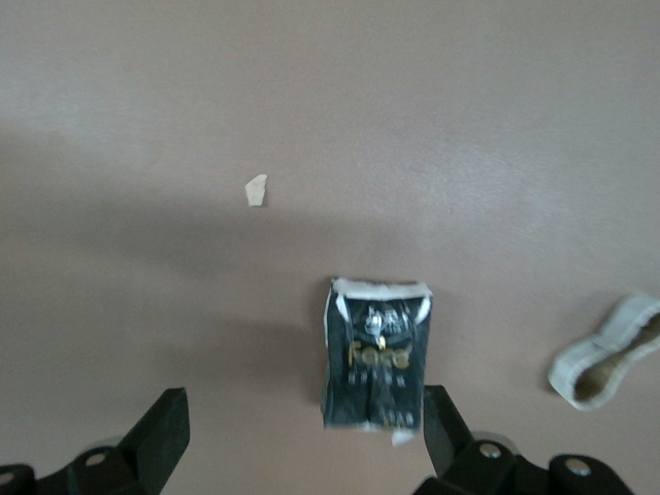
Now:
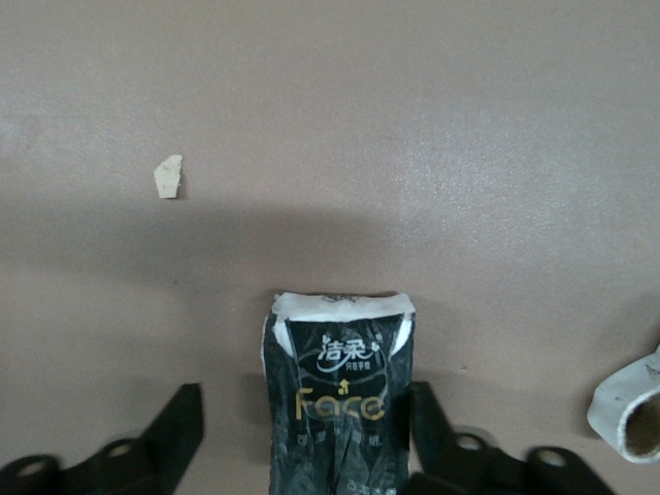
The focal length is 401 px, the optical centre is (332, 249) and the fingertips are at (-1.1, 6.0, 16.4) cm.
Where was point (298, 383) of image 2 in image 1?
[351, 340]
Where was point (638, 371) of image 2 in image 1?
[586, 346]
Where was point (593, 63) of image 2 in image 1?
[566, 125]
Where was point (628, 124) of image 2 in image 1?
[589, 170]
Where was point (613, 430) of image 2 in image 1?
[566, 387]
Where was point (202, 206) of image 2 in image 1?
[280, 213]
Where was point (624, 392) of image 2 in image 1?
[576, 360]
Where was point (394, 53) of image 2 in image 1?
[425, 110]
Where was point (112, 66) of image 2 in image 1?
[217, 107]
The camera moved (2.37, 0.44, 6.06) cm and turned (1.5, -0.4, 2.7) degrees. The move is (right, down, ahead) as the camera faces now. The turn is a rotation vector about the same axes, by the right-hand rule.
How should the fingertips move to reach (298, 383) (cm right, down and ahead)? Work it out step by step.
In image 1: (351, 340)
Lens distortion: small
With the camera's turn undone = (351, 340) rotated by (-1.5, 0.4, -2.7) degrees = (358, 350)
Disparity in x = 358 - 298 = 60 px
Pixels from centre = 358 - 332 = 26 px
Depth = (focal length * move right - pixels from centre * move ahead) / disparity = (401 * 2.37 - 26 * 6.06) / 60 = (950.37 - 157.56) / 60 = 792.81 / 60 = 13.2 cm
Right of the camera = (x - centre x) * depth / focal length = (298 - 332) * 13.2 / 401 = -1.1 cm
Down from the camera = (y - centre y) * depth / focal length = (383 - 249) * 13.2 / 401 = 4.4 cm
From the fingertips = (right, down, depth) - fingertips = (-1.1, 4.4, 13.2) - (-1.1, 6.0, 16.4) = (0.0, -1.6, -3.2) cm
Between the fingers? no
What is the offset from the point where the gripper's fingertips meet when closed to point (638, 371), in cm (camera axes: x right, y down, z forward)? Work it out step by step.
In image 1: (586, 346)
Lens distortion: small
With the camera's turn undone = (586, 346) rotated by (-1.5, 0.4, -2.7) degrees = (596, 345)
Disparity in x = 596 - 638 = -42 px
Pixels from centre = 596 - 332 = 264 px
Depth = (focal length * move right - pixels from centre * move ahead) / disparity = (401 * 2.37 - 264 * 6.06) / (-42) = (950.37 - 1599.84) / (-42) = -649.47 / (-42) = 15.5 cm
Right of the camera ≈ 12.0 cm
Down from the camera ≈ 4.8 cm
From the fingertips = (right, down, depth) - fingertips = (12.0, 4.8, 15.5) - (-1.1, 6.0, 16.4) = (13.1, -1.2, -0.9) cm
Between the fingers? no
